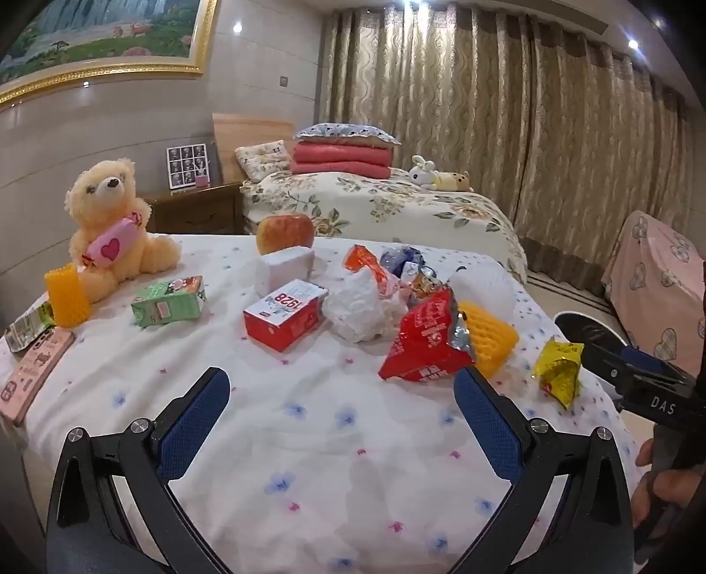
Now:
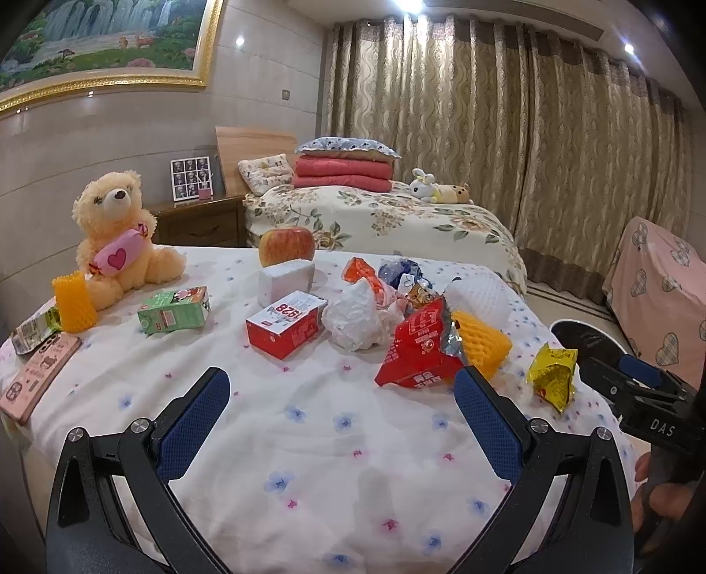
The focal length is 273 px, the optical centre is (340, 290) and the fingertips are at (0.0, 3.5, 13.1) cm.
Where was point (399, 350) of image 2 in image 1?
[404, 343]
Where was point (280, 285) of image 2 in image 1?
[279, 273]
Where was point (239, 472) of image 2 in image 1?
[239, 473]
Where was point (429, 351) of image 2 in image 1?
[436, 345]
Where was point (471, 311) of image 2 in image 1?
[477, 302]
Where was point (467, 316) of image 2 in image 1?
[473, 307]
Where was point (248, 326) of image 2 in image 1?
[246, 317]
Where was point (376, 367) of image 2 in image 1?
[379, 360]
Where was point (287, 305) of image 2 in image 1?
[286, 295]
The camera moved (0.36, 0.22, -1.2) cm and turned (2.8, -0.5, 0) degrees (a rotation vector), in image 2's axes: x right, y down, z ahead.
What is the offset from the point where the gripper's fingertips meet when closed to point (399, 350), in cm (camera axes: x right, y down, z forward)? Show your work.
Match in image 1: (404, 343)
Lens distortion: small
Without the rotation = (404, 343) rotated by (-2.8, 0.5, 0) degrees = (407, 357)
Disparity in x = 407 - 399 = 8 px, too small to triangulate
Depth by eye ≈ 21.4 cm
Right of the camera ≈ 4.8 cm
Down from the camera ≈ 4.9 cm
From the fingertips = (right, down, depth) - fingertips = (4.8, 4.9, 21.4) - (0.0, 3.5, 13.1) = (4.8, 1.4, 8.3) cm
Would the fingertips close on that exact spot? no
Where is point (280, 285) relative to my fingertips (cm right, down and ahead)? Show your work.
Match in image 1: (279, 273)
Lens distortion: small
Without the rotation = (279, 273) rotated by (-2.8, 0.5, 0) degrees = (282, 286)
Disparity in x = 282 - 280 = 2 px, too small to triangulate
Depth by eye ≈ 32.6 cm
Right of the camera = (x - centre x) × depth / focal length = (280 - 340) × 32.6 / 273 = -7.2 cm
Down from the camera = (y - centre y) × depth / focal length = (285 - 290) × 32.6 / 273 = -0.6 cm
From the fingertips = (right, down, depth) - fingertips = (-7.2, -0.6, 32.6) - (0.0, 3.5, 13.1) = (-7.2, -4.1, 19.5) cm
Would the fingertips close on that exact spot? no
